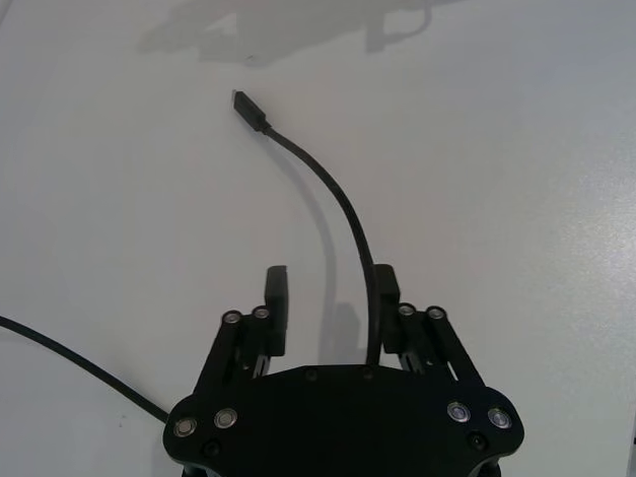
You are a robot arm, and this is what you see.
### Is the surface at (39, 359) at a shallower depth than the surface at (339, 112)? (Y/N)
Y

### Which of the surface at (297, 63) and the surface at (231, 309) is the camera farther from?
The surface at (297, 63)

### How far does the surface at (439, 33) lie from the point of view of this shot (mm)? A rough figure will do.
280 mm

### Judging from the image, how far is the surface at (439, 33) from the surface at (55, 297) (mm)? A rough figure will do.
302 mm

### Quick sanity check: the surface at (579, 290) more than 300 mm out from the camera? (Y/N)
N

